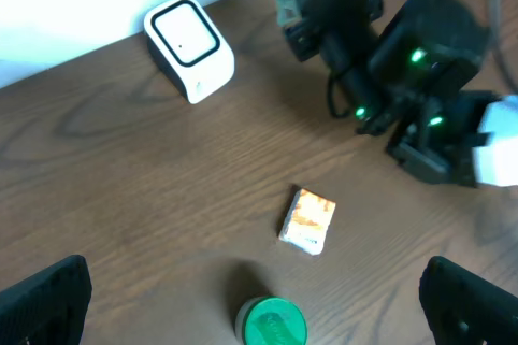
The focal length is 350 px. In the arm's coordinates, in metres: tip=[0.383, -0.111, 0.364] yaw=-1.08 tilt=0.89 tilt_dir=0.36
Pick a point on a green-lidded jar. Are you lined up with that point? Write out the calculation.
Green-lidded jar: pixel (270, 319)
Spot straight below the gripper: (202, 299)
Offset right in the image ≈ 0.068 m
Offset up in the image ≈ -0.019 m
Image right, in the arm's axes = (cos(yaw), sin(yaw)) = (cos(-1.08), sin(-1.08)) = (0.471, -0.882)
Image up, in the arm's axes = (-sin(yaw), cos(yaw)) = (0.882, 0.471)
Move = offset right * image right + offset up * image up = 0.068 * (0.471, -0.882) + (-0.019) * (0.882, 0.471) = (0.015, -0.069) m
Target = tip + move = (0.383, -0.111) + (0.015, -0.069) = (0.398, -0.180) m
Length of the move = sqrt(0.015^2 + (-0.069)^2) = 0.071 m
Lined up (within 0.02 m)? 0.071 >= 0.02, so no
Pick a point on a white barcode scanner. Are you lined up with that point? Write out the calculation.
White barcode scanner: pixel (189, 49)
Spot straight below the gripper: (202, 299)
Offset right in the image ≈ -0.042 m
Offset up in the image ≈ 0.315 m
Image right, in the arm's axes = (cos(yaw), sin(yaw)) = (cos(-1.08), sin(-1.08)) = (0.471, -0.882)
Image up, in the arm's axes = (-sin(yaw), cos(yaw)) = (0.882, 0.471)
Move = offset right * image right + offset up * image up = -0.042 * (0.471, -0.882) + 0.315 * (0.882, 0.471) = (0.258, 0.185) m
Target = tip + move = (0.383, -0.111) + (0.258, 0.185) = (0.641, 0.074) m
Length of the move = sqrt(0.258^2 + 0.185^2) = 0.317 m
Lined up (within 0.02 m)? 0.317 >= 0.02, so no
